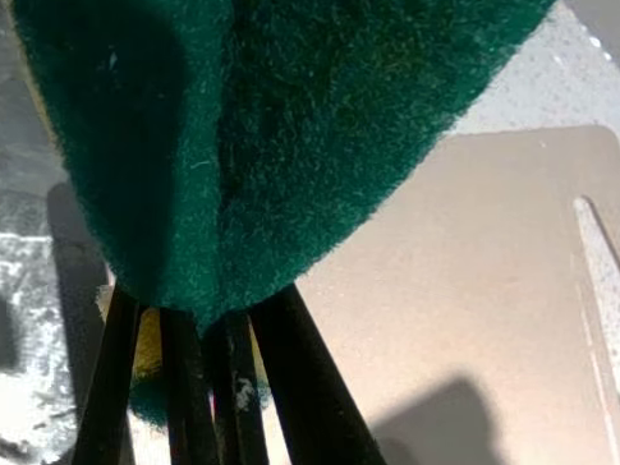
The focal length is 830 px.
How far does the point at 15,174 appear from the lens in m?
0.706

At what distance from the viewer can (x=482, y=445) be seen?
549mm

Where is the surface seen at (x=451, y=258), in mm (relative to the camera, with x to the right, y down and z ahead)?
(87, 17, 572)

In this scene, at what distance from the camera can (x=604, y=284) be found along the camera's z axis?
2.042ft

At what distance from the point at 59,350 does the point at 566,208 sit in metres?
0.405

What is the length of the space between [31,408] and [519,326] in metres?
0.382

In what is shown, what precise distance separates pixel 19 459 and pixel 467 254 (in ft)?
1.261

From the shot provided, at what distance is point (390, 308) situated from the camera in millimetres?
545

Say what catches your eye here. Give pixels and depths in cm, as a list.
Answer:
- counter [551, 81]: 65.2 cm

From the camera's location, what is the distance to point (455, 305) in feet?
1.853

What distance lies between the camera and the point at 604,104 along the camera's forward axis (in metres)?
0.665

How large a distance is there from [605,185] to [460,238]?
0.128 metres

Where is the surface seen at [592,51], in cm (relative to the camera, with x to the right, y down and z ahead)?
(19.8, -13.1, 67.0)

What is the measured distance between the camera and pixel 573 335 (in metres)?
0.598

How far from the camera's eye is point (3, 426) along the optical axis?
65.1 cm
